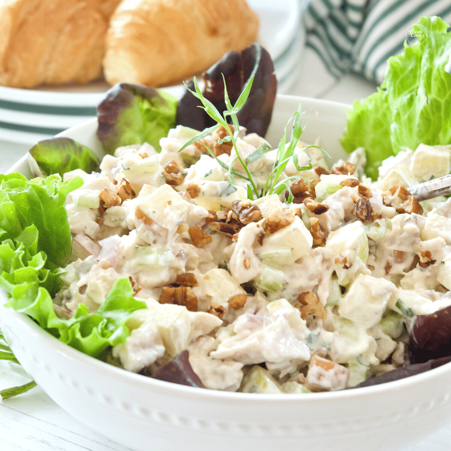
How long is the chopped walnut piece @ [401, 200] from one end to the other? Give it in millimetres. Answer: 22
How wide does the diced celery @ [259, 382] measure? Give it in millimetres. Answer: 11
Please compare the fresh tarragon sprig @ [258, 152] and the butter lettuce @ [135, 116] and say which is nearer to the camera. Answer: fresh tarragon sprig
